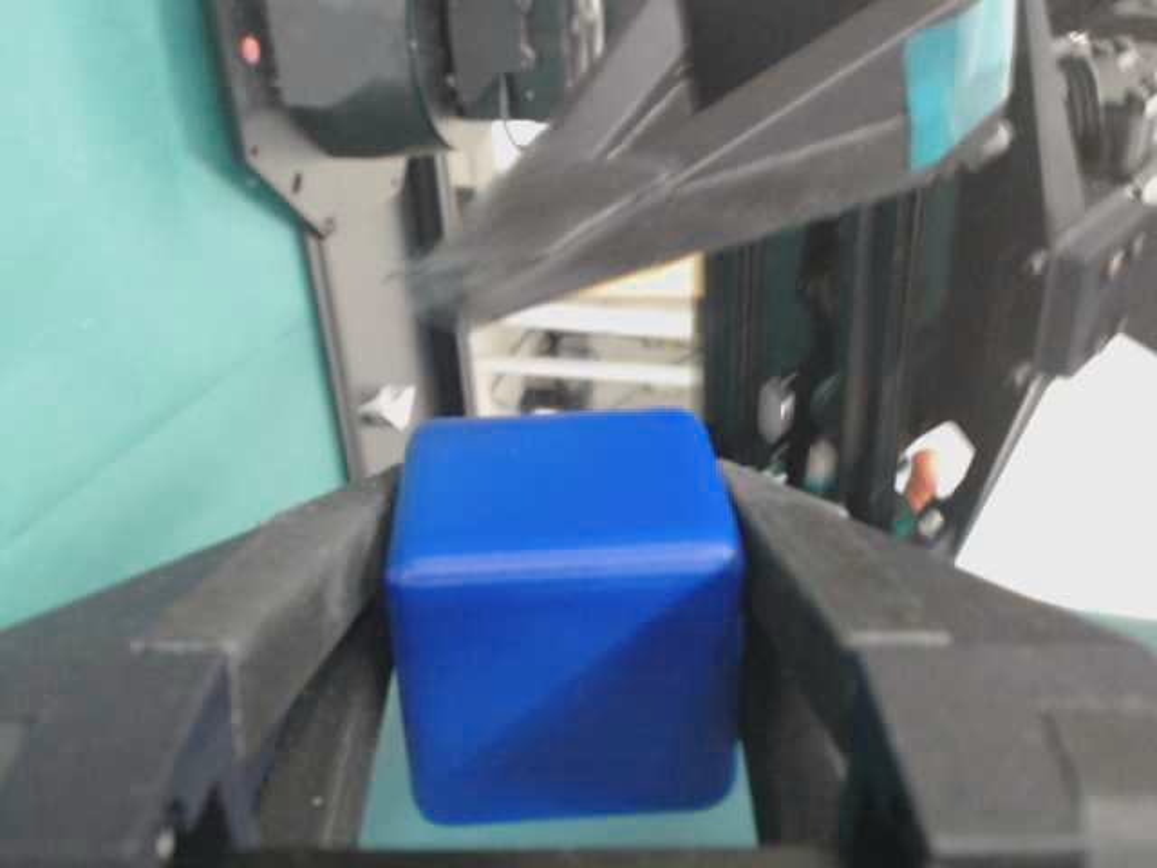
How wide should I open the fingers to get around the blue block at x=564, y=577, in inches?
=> Around 1.5 in across.
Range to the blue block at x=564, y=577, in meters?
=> Close to 0.127 m.
